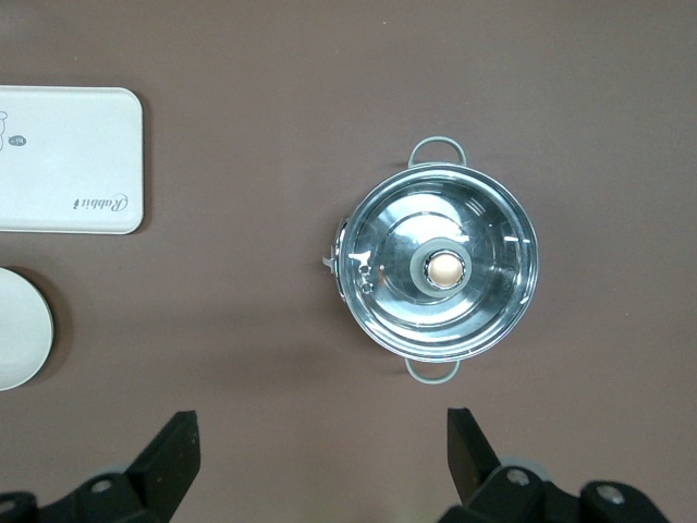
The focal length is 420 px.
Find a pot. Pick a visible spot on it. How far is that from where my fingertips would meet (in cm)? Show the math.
Where the fingertips would meet: pixel (323, 416), depth ~ 16.4 cm
Pot: pixel (438, 267), depth ~ 45.8 cm
Forward = object depth - fingertip depth = 45.8 - 16.4 = 29.4 cm
Right of the fingertips ~ 10.5 cm
Down from the fingertips ~ -5.5 cm
Straight-line distance = sqrt(forward**2 + right**2 + down**2) = sqrt(29.4**2 + 10.5**2 + (-5.5)**2) = 31.7 cm
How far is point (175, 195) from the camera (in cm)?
64.7
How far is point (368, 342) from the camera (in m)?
0.66
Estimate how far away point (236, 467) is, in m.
0.68
